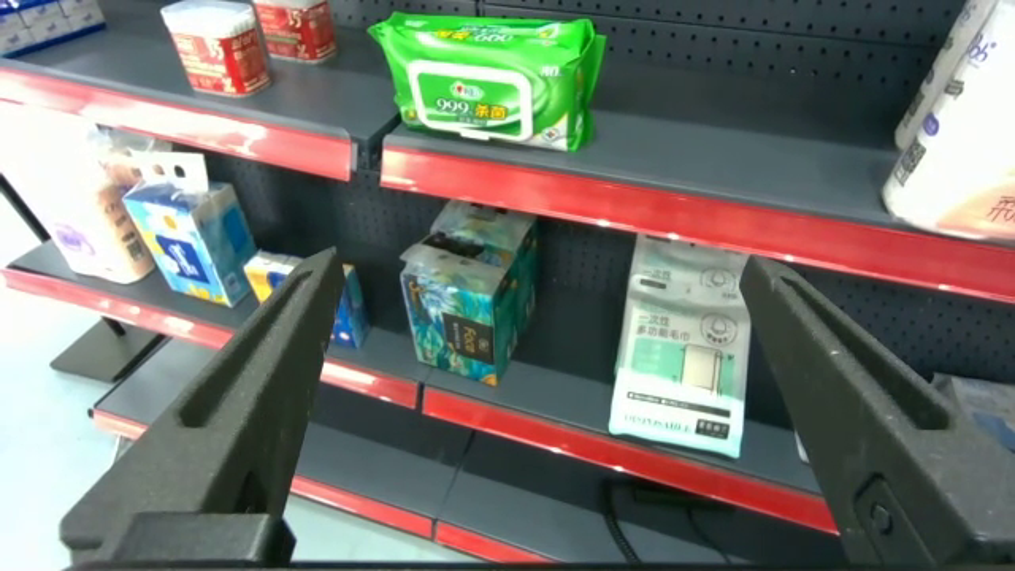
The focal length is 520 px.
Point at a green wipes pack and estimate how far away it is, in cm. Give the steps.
Position in the image: (495, 76)
Edge pixels: (393, 78), (595, 85)
Size in the image = sqrt((595 - 393)^2 + (85 - 78)^2) = 202 px
Actual size: about 18.4 cm
Distance = focal length * actual size / size in the image = 520 * 18.4 / 202 = 47.4 cm
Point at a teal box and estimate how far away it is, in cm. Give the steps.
Position in the image: (192, 224)
Edge pixels: (171, 183), (235, 301)
Size in the image = sqrt((235 - 171)^2 + (301 - 183)^2) = 134 px
Actual size: about 20.4 cm
Distance = focal length * actual size / size in the image = 520 * 20.4 / 134 = 79.2 cm
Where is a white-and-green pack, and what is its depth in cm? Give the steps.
Position in the image: (685, 335)
Edge pixels: (622, 337), (748, 355)
Size in the image = sqrt((748 - 622)^2 + (355 - 337)^2) = 127 px
Actual size: about 17.2 cm
Distance = focal length * actual size / size in the image = 520 * 17.2 / 127 = 70.4 cm
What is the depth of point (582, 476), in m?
1.034
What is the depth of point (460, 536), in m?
0.958
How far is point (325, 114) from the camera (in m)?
0.528
